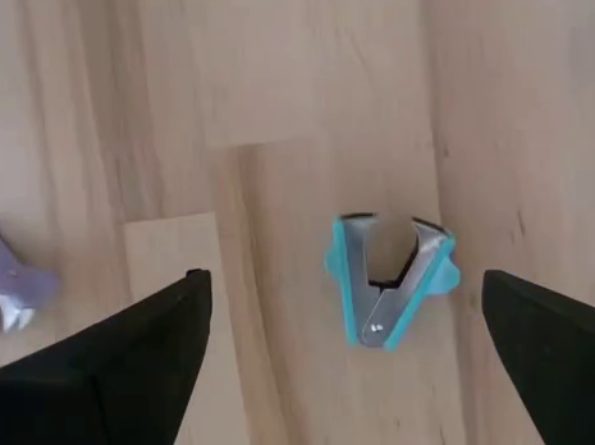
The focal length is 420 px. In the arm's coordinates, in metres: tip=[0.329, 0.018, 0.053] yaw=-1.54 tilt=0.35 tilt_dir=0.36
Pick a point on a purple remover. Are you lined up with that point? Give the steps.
Purple remover: at (9, 280)
Going straight down, the gripper lands at: (356, 269)
Error right in the image ≈ -0.142 m
Error up in the image ≈ -0.007 m
Image right, in the arm's axes = (cos(yaw), sin(yaw)) = (cos(-1.54), sin(-1.54)) = (0.031, -1.000)
Image up, in the arm's axes = (-sin(yaw), cos(yaw)) = (1.000, 0.031)
Move = error right × image right + error up × image up = -0.142 × (0.031, -1.000) + (-0.007) × (1.000, 0.031) = (-0.011, 0.142) m
Goal = tip + move = (0.329, 0.018) + (-0.011, 0.142) = (0.318, 0.160) m
Distance to move = √((-0.011)² + 0.142²) = 0.142 m
Lined up (within 0.02 m)? 0.142 ≥ 0.02, so no
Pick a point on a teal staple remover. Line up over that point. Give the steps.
Teal staple remover: at (380, 316)
Going straight down, the gripper lands at: (356, 269)
Error right in the image ≈ 0.008 m
Error up in the image ≈ -0.018 m
Image right, in the arm's axes = (cos(yaw), sin(yaw)) = (cos(-1.54), sin(-1.54)) = (0.031, -1.000)
Image up, in the arm's axes = (-sin(yaw), cos(yaw)) = (1.000, 0.031)
Move = error right × image right + error up × image up = 0.008 × (0.031, -1.000) + (-0.018) × (1.000, 0.031) = (-0.018, -0.009) m
Goal = tip + move = (0.329, 0.018) + (-0.018, -0.009) = (0.311, 0.009) m
Distance to move = √((-0.018)² + (-0.009)²) = 0.02012 m
Lined up already (within 0.02 m)? 0.02012 ≥ 0.02, so no
